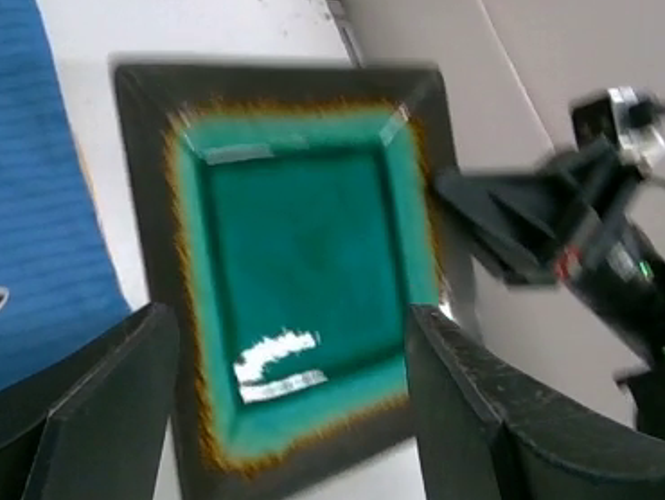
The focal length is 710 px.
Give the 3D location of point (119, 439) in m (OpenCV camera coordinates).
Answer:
(-0.032, 0.029, 0.106)

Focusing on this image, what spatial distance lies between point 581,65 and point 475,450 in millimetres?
694

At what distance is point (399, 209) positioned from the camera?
0.398 m

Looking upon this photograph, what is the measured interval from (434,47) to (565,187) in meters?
0.427

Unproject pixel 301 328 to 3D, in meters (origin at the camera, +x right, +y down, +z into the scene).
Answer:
(-0.016, 0.038, 0.348)

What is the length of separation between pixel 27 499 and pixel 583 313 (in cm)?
72.8

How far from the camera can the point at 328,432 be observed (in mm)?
350

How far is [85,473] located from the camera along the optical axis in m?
0.092

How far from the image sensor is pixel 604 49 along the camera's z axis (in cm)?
68.9

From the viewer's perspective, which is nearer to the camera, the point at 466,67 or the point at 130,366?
the point at 130,366

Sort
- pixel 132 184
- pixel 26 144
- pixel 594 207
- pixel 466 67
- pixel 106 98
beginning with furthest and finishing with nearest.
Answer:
pixel 466 67 → pixel 106 98 → pixel 26 144 → pixel 594 207 → pixel 132 184

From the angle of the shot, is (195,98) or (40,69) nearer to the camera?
(195,98)

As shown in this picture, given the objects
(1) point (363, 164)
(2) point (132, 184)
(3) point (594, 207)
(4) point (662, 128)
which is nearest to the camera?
(2) point (132, 184)

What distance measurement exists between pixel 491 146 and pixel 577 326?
0.705 feet

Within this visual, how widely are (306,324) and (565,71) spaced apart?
1.626 ft

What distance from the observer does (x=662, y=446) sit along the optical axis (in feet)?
0.244

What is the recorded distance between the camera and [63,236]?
491mm

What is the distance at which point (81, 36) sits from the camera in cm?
58.0

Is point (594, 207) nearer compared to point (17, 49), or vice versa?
point (594, 207)

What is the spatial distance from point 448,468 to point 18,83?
0.497 m

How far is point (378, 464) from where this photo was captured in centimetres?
62.0

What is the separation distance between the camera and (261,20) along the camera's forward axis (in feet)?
2.474

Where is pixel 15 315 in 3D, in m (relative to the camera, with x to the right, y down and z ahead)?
(-0.206, 0.043, 0.450)
